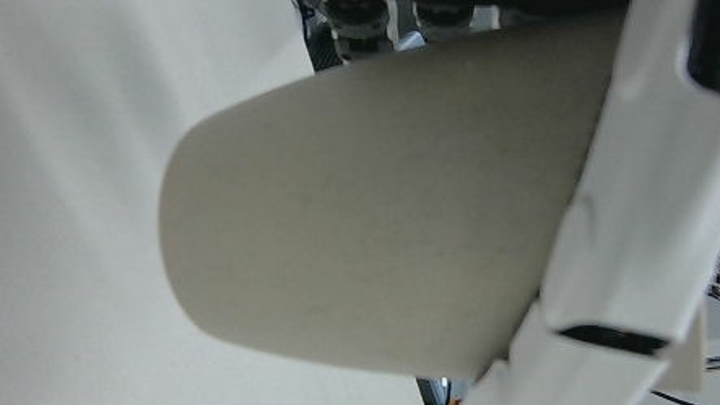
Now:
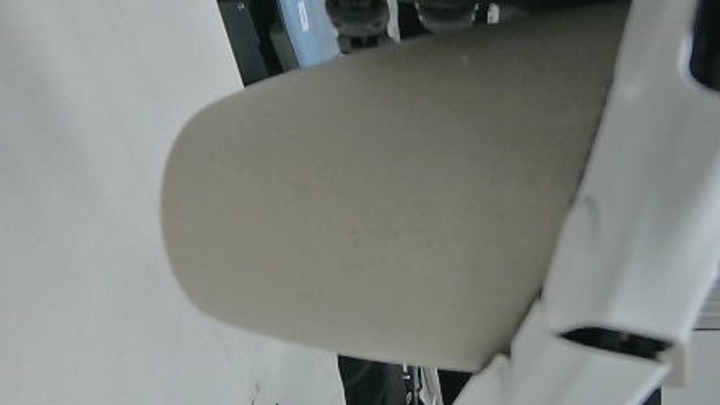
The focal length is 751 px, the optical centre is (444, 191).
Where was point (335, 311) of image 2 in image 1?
moved
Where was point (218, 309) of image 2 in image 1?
moved
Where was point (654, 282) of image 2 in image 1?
moved
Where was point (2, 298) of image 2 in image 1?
out of view
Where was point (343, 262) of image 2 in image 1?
moved
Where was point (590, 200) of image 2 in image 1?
moved
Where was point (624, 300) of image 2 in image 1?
moved
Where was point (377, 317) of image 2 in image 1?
moved
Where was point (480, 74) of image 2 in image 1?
moved
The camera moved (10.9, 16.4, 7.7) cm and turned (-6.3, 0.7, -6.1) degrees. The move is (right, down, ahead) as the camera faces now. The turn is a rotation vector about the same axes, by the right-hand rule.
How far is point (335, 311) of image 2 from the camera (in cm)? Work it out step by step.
In image 1: it moved, so can't triangulate
Estimated depth ≈ 12.2 cm
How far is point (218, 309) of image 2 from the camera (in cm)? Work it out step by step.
In image 1: it moved, so can't triangulate
Estimated depth ≈ 13.9 cm
